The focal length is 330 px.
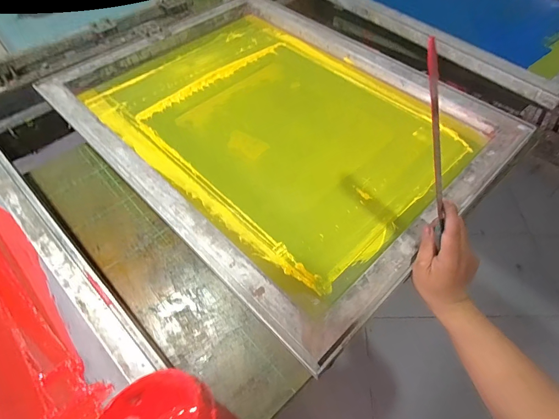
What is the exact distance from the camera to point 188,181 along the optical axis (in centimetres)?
53.8

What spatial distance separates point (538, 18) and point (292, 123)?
0.84m

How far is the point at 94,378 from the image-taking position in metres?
0.38

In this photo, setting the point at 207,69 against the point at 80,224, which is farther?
the point at 207,69

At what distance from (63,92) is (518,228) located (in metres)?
1.76

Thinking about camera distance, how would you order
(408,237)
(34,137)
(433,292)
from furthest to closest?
(34,137) → (408,237) → (433,292)

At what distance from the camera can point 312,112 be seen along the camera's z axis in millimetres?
633

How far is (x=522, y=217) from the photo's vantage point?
145.8 cm

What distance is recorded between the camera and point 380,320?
46.94 inches

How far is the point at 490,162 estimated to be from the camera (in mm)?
479

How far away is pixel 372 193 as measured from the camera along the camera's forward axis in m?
0.49

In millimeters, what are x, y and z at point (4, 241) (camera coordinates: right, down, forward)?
(-369, 46, 487)

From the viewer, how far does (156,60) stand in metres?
0.76

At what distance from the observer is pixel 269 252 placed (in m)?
0.45

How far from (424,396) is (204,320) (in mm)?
1012

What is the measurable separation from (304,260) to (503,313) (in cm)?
129.6

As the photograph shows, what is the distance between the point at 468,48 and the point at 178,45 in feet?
2.02

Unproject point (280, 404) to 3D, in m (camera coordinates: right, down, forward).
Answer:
(0.001, 0.210, 0.343)

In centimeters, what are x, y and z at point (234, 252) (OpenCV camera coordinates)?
(-5.5, 5.6, 42.6)

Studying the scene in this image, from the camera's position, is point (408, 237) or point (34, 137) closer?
point (408, 237)

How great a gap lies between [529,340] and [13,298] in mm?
1612

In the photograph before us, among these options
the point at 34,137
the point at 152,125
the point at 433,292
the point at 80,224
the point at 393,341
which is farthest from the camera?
the point at 393,341
